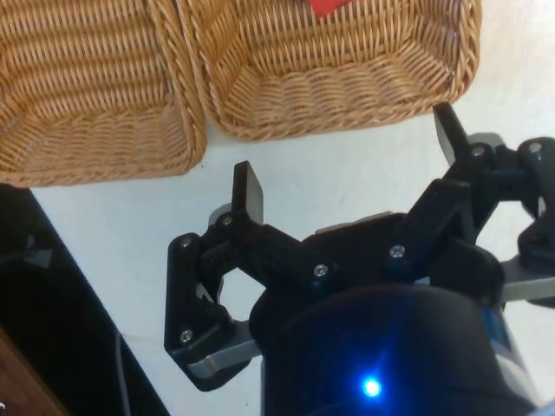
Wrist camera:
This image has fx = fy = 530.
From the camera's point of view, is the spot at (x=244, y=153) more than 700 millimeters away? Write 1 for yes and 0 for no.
0

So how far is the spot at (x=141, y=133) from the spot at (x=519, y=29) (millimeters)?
305

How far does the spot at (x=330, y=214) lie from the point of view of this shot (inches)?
20.4

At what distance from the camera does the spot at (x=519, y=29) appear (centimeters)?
39.1

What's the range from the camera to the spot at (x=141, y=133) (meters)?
0.445

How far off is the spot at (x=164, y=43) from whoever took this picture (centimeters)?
35.8

